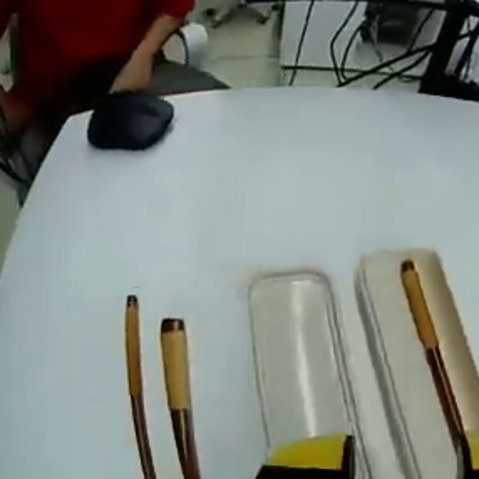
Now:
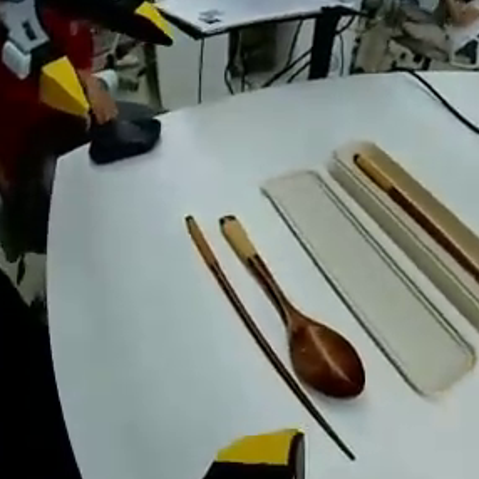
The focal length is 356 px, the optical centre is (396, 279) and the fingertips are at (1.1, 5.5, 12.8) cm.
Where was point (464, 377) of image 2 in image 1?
out of view
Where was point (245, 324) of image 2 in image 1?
out of view
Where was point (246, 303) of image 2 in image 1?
[156, 465]
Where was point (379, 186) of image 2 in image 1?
[418, 334]
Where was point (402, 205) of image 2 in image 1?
[436, 378]
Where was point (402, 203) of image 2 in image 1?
[437, 375]
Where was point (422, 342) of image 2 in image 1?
out of view
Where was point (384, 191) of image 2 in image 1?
[421, 346]
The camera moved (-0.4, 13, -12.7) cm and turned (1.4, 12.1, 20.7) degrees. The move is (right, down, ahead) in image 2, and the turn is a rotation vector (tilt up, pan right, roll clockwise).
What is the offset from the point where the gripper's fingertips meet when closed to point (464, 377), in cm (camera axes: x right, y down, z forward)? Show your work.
Same point in image 1: out of view, so can't triangulate
Depth ~ 24.4 cm
Right of the camera ~ 4.9 cm
Down from the camera ~ 7.0 cm
From the fingertips = (right, down, depth) - fingertips = (4.9, 7.0, 24.4) - (1.1, 5.5, 12.8) = (3.8, 1.5, 11.6) cm
If I closed now, would that point be between the fingertips? no
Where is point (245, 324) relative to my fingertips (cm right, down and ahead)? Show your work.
Same point in image 1: out of view, so can't triangulate
Depth ~ 22.9 cm
Right of the camera ~ -10.4 cm
Down from the camera ~ 3.1 cm
From the fingertips = (right, down, depth) - fingertips = (-10.4, 3.1, 22.9) - (1.1, 5.5, 12.8) = (-11.5, -2.4, 10.1) cm
If I closed now, would that point be between the fingertips? no
